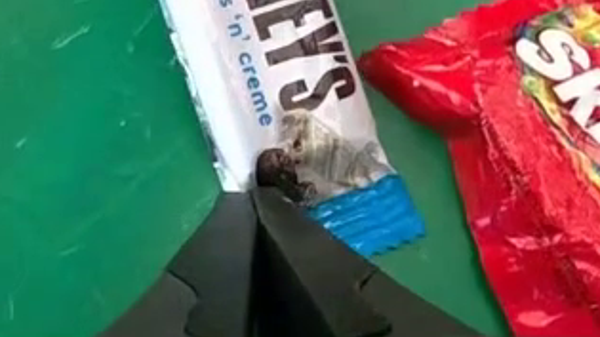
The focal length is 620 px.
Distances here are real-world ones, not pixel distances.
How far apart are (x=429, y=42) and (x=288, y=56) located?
1.17 inches

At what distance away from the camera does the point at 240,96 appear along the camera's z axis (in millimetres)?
102

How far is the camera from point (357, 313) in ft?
0.221

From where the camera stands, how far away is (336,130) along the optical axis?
106 mm

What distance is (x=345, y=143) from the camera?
0.350 ft

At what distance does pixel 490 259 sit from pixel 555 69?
0.036 metres

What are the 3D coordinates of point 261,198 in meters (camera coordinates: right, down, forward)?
(-0.007, 0.005, 0.102)

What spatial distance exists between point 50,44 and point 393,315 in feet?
0.257

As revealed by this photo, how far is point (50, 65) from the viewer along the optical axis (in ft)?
0.350

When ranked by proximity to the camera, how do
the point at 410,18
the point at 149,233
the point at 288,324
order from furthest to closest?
the point at 410,18
the point at 149,233
the point at 288,324

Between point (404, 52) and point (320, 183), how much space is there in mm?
30

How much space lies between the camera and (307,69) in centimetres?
10.4

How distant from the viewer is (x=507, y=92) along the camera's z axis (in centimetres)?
11.4

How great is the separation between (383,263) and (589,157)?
0.039 m

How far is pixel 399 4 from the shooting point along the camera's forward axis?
12.3 centimetres

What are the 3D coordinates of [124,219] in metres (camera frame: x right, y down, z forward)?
(-0.030, 0.009, 0.102)

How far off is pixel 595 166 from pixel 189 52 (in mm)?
70

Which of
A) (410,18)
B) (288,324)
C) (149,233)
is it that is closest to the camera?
(288,324)

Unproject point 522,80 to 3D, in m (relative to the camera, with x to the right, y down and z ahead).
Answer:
(0.039, -0.016, 0.115)

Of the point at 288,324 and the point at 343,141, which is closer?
the point at 288,324

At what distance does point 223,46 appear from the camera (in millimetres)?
100

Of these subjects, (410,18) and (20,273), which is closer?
(20,273)

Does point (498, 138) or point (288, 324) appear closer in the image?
point (288, 324)
